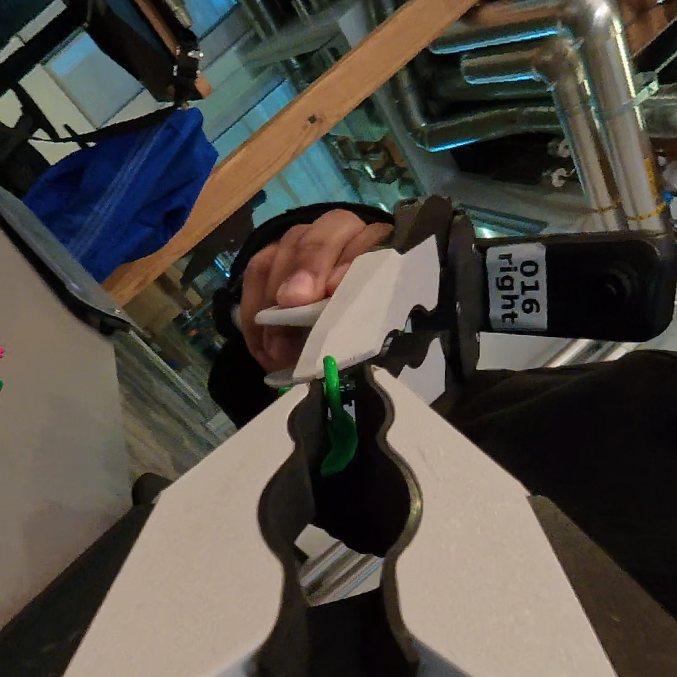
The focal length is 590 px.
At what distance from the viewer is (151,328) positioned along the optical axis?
15.086 feet

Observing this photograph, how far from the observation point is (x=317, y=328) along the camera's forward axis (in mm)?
169

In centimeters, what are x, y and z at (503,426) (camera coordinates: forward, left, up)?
(40.7, -11.7, -6.5)

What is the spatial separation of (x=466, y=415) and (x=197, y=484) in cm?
37.7

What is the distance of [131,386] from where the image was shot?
11.250ft

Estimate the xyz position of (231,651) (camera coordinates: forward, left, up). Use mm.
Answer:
(65, 13, -38)

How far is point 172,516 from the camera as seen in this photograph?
0.290 ft

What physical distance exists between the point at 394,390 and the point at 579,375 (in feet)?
1.13

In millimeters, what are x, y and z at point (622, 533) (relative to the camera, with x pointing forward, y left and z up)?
(305, -157, -109)

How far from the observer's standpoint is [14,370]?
0.31m

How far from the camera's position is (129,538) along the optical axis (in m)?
0.08

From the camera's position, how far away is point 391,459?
10.3 cm

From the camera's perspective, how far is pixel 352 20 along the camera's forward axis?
168.83 inches

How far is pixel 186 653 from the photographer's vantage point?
0.07 meters
